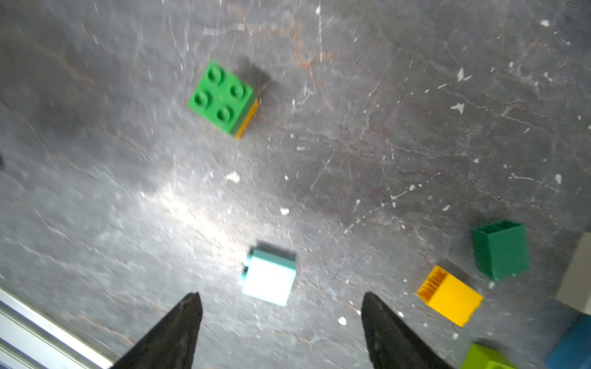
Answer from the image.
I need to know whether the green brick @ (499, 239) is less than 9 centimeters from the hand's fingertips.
no

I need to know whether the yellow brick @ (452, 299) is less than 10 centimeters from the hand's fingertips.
no

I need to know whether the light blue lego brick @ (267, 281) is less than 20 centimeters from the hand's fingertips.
yes

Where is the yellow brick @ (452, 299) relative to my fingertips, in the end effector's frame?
right 14.3 centimeters, down 7.2 centimeters, forward 5.6 centimeters

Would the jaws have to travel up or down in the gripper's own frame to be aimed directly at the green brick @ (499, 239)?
down

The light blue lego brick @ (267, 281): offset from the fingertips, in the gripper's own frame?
left 1.5 centimeters, down 6.0 centimeters, forward 6.1 centimeters

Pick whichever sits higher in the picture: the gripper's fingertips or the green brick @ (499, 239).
the green brick @ (499, 239)

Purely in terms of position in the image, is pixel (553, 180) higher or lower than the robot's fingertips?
higher

